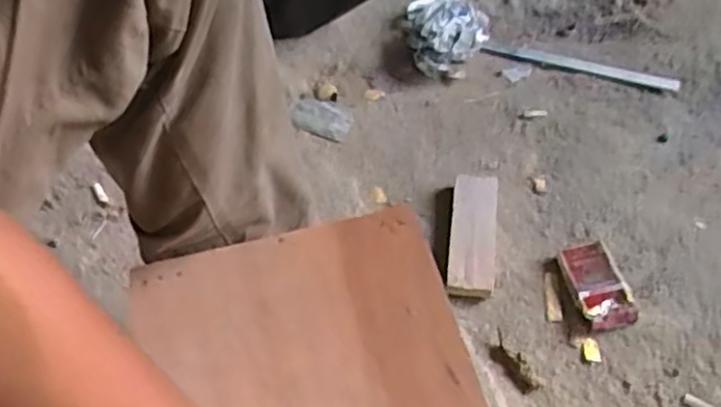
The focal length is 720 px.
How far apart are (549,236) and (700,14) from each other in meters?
0.498

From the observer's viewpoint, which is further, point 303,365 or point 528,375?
point 528,375

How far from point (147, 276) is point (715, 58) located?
2.819ft

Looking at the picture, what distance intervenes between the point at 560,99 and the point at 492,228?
0.271m

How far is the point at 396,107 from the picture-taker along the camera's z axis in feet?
3.160

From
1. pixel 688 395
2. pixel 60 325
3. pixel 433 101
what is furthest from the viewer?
pixel 433 101

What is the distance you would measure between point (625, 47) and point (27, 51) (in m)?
0.900

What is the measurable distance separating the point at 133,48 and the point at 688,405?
0.619m

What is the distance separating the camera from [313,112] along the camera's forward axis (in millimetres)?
945

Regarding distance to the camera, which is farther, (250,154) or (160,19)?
(250,154)

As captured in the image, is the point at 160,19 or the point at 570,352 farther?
the point at 570,352

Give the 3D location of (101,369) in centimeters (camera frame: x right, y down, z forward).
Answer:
(-10.3, 6.6, 28.5)

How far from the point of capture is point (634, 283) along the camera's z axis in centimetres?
78.5

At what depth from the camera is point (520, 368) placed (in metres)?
0.722

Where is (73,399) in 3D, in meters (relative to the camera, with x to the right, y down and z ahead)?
(-0.112, 0.076, 0.278)

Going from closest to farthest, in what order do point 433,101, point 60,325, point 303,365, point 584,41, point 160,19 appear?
point 60,325 < point 160,19 < point 303,365 < point 433,101 < point 584,41

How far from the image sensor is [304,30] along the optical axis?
1016 millimetres

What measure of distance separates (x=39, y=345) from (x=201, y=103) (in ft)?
0.702

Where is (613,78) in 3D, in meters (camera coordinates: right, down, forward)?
(0.349, -0.172, 0.991)

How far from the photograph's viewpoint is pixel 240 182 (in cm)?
51.4

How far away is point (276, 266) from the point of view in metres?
0.530

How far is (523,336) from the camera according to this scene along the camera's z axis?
75.1 centimetres

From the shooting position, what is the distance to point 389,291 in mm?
513
